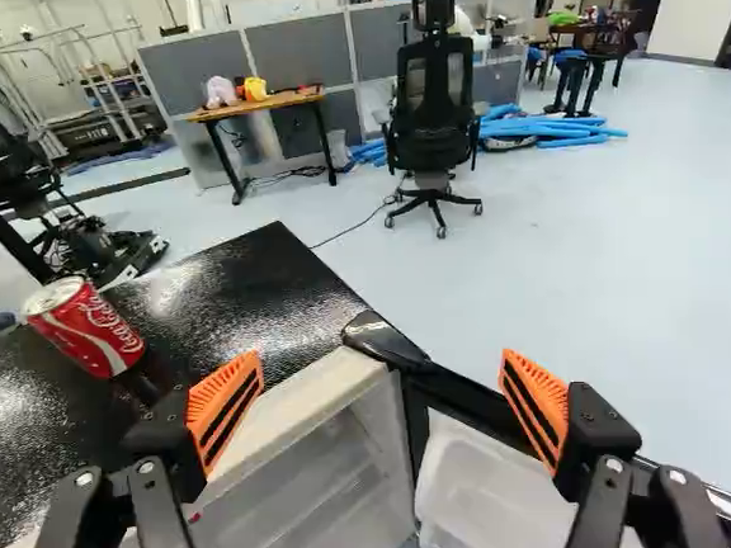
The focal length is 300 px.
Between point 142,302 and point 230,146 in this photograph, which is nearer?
point 142,302

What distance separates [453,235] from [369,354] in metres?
1.737

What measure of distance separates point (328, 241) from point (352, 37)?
75.05 inches

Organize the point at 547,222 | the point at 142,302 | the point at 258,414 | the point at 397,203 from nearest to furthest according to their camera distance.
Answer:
the point at 258,414
the point at 142,302
the point at 547,222
the point at 397,203

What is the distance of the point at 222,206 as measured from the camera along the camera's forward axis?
2.762m

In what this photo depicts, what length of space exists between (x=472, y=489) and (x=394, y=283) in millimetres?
1367

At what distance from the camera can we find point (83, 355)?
0.308 metres

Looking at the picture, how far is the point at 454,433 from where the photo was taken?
27.3 cm

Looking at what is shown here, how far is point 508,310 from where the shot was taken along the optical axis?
1367mm

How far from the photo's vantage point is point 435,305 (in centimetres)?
146.3

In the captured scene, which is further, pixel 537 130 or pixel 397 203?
pixel 537 130

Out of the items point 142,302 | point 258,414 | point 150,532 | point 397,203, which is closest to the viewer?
point 150,532

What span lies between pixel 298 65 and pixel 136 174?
254.9cm

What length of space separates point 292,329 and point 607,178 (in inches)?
108.31

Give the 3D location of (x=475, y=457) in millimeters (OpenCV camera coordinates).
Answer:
(102, 170, 265)

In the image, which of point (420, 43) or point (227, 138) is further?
point (227, 138)

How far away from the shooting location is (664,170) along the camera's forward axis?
2.179m

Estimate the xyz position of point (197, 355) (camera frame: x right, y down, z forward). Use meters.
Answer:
(-0.190, 0.094, 0.345)

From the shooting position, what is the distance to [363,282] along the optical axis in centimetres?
167.6

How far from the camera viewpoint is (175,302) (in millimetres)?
428

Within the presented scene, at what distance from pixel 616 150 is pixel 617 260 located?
174.7 cm

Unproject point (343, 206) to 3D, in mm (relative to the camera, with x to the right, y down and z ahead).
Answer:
(-173, -536, 2466)

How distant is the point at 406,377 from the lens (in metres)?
0.295
